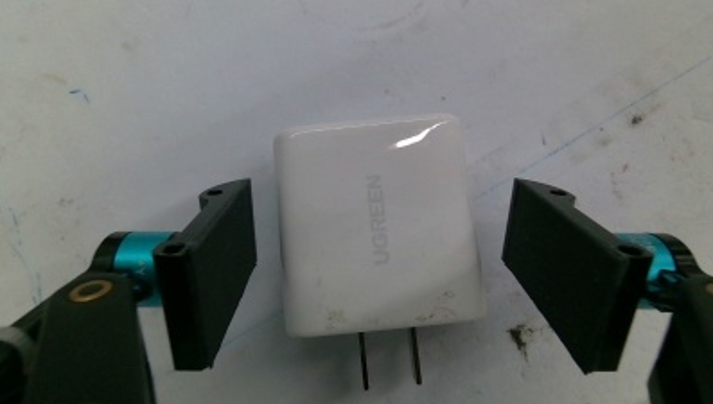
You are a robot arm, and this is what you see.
How much distance separates the camera from pixel <410, 157>? -> Around 94 millimetres.
How much distance separates the camera from pixel <379, 221>? -> Around 92 millimetres.
How much distance separates the camera from the white charger @ <378, 236>? -> Around 92 millimetres.
How much distance separates the camera from pixel <137, 155>? -> Around 119 millimetres.
How much distance separates the camera from pixel <536, 193>? -> Around 84 millimetres.
How much distance separates the camera from pixel <462, 394>? -> Around 109 millimetres.
